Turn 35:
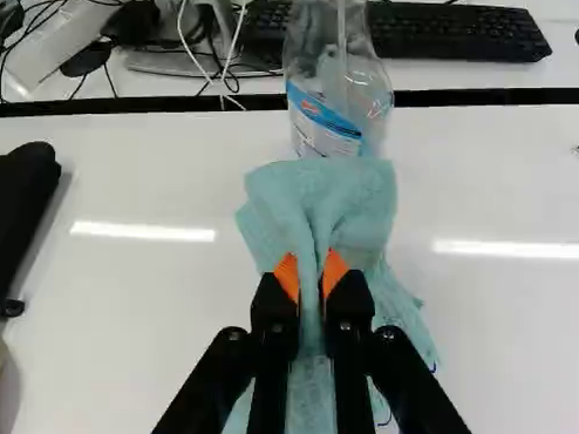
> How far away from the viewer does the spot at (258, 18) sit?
0.414 meters
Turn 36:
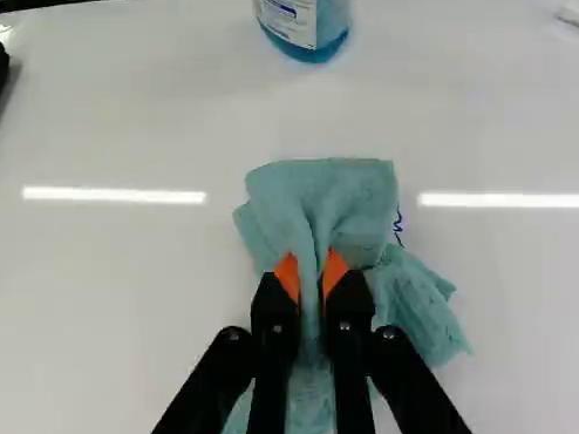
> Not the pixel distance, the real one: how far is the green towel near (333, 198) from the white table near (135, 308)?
0.195 meters
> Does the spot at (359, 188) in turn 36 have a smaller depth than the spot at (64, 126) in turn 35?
yes
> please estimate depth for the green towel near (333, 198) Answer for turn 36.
0.156 meters
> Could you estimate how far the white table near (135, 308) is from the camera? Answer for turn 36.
0.241 meters
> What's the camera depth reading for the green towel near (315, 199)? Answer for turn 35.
0.156 meters
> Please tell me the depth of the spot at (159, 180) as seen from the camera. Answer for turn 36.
0.279 meters
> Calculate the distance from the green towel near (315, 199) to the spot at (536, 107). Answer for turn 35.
0.389 meters
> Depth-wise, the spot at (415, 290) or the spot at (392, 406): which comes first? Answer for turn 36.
the spot at (392, 406)
